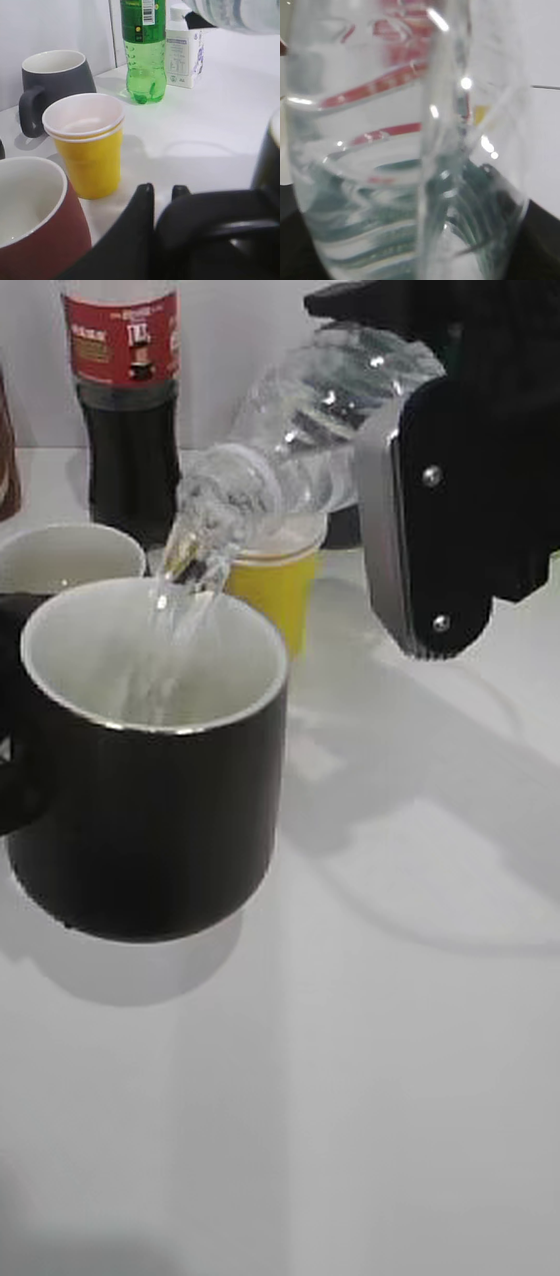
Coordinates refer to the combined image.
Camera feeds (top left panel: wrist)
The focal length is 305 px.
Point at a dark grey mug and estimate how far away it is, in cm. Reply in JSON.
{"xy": [52, 85], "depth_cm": 34.9}
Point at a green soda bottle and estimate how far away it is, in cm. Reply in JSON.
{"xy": [142, 41], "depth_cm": 40.3}
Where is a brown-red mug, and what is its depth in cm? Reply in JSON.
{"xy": [12, 222], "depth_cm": 22.5}
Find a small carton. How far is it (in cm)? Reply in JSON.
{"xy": [184, 45], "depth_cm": 46.4}
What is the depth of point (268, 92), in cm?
48.3
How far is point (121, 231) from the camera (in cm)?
8.3
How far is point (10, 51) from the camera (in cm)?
43.7
